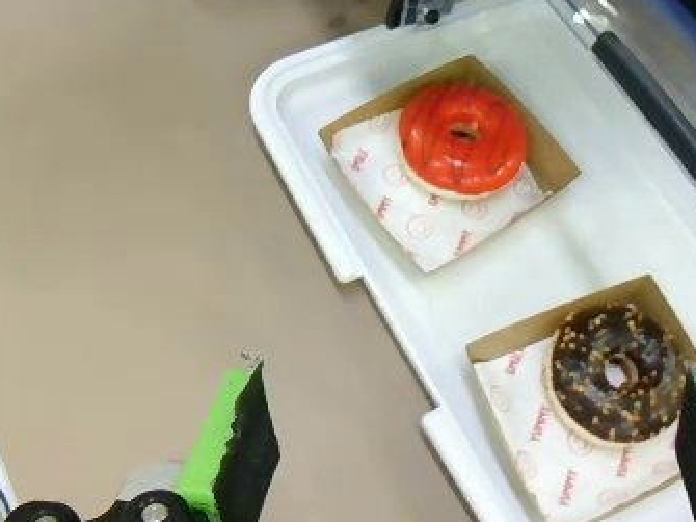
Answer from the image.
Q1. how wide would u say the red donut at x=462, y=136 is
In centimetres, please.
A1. 8.8 cm.

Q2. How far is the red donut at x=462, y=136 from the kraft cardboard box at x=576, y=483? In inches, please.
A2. 9.7 in.

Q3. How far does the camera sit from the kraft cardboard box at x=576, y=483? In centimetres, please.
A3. 43.3 cm.

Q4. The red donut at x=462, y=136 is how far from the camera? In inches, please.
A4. 20.8 in.

